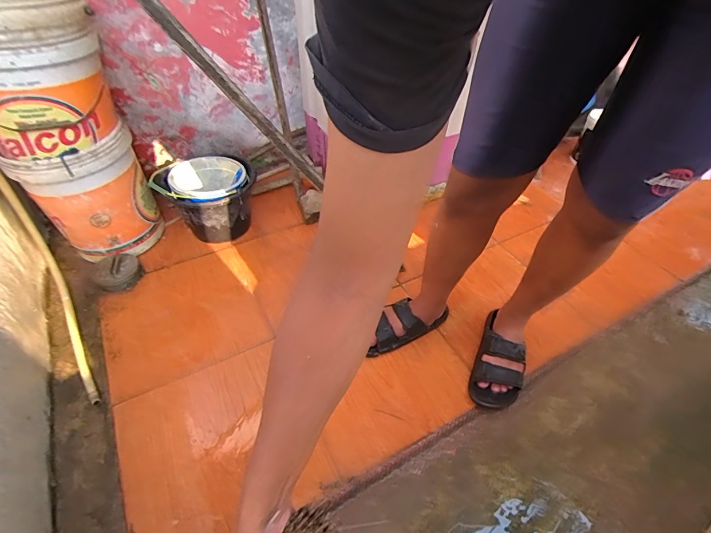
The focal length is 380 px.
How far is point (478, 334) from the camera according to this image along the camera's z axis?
1.098 metres

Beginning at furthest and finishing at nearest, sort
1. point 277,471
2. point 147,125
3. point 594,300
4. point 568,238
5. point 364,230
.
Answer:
point 147,125, point 594,300, point 568,238, point 277,471, point 364,230

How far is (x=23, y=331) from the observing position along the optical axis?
0.845 meters

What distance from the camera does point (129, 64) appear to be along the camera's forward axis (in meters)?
1.153

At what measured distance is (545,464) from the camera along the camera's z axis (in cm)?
82.0

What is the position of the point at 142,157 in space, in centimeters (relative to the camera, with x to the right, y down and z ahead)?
(-70.0, -35.9, 125.8)

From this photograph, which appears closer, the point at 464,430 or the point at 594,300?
the point at 464,430

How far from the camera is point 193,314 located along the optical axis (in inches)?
42.27

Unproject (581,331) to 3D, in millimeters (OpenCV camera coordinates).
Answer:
(617, 179, 1045)

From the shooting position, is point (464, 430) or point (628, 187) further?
point (464, 430)

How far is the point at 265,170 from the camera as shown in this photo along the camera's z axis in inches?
59.82

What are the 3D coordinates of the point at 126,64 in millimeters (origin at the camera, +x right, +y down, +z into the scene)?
(-683, -604, 1141)

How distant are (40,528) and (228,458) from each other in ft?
1.037

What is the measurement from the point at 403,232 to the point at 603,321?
1.015 meters

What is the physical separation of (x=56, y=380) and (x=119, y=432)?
229 millimetres

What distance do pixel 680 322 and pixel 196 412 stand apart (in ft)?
4.365

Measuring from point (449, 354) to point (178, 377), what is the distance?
68.2 centimetres

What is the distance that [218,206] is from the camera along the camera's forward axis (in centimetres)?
110.7

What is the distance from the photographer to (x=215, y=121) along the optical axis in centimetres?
134.4

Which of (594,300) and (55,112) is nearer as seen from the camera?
(55,112)

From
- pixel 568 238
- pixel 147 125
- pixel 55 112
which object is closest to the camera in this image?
pixel 568 238

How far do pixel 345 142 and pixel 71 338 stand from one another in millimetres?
1029

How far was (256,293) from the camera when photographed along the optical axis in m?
1.118
